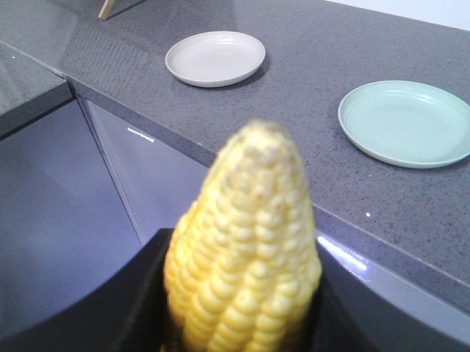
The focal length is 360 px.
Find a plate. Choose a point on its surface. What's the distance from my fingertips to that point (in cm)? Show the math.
Where the fingertips would meet: pixel (236, 254), depth ≈ 12.0 cm
Plate: pixel (209, 59), depth ≈ 75.4 cm
Ahead = object depth − fingertip depth = 75.4 − 12.0 = 63.4 cm
Right of the fingertips ≈ -5.5 cm
Down from the fingertips ≈ -24.8 cm
Total distance = √(ahead² + right² + down²) = √(63.4² + (-5.5)² + (-24.8)²) = 68.3 cm
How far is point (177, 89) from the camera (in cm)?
69.6
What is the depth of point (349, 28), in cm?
82.3
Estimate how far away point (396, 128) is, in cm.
55.7
